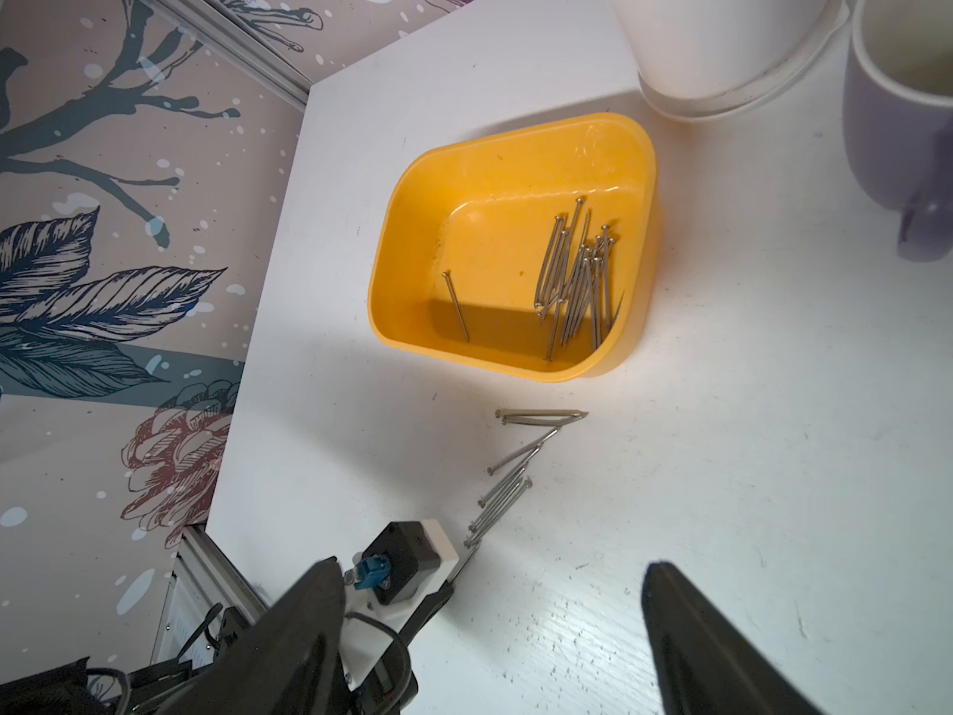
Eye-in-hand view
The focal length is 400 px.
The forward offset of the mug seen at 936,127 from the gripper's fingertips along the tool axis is 9.9 centimeters.
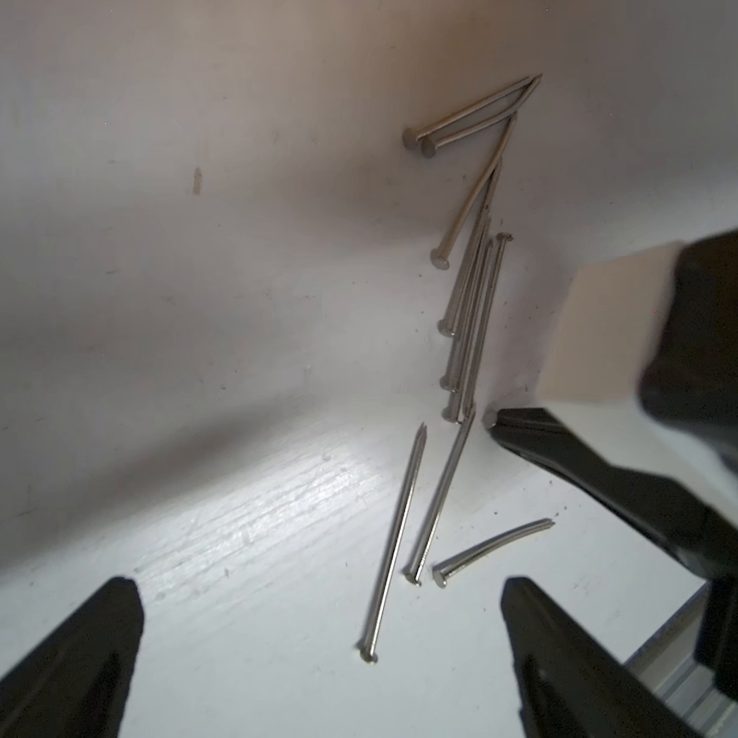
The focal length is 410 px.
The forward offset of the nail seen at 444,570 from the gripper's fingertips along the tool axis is 5.9 centimeters.
